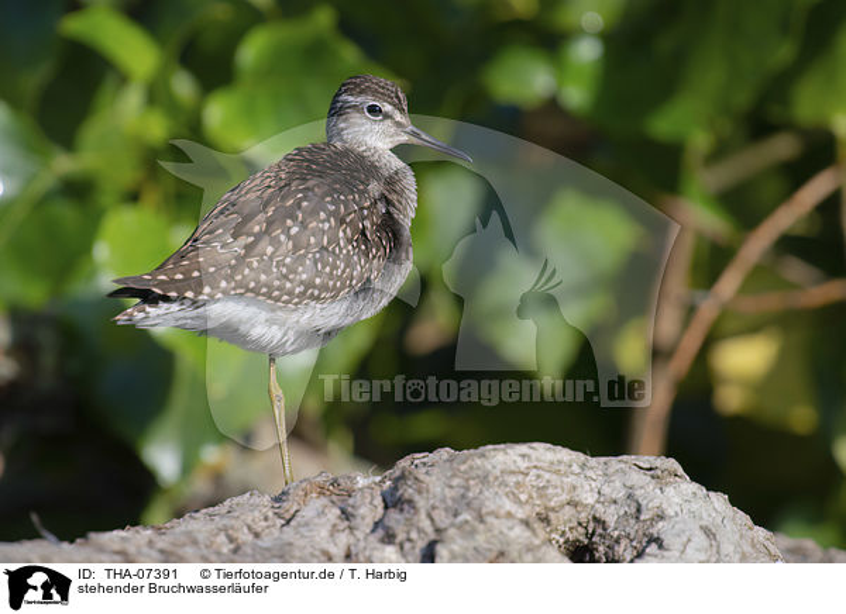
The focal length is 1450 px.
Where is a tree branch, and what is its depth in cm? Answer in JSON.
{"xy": [724, 297], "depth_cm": 78.9}
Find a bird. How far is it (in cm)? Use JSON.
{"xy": [298, 241], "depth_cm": 53.9}
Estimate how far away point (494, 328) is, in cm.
70.4
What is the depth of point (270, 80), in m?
0.636
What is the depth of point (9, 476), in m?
0.814
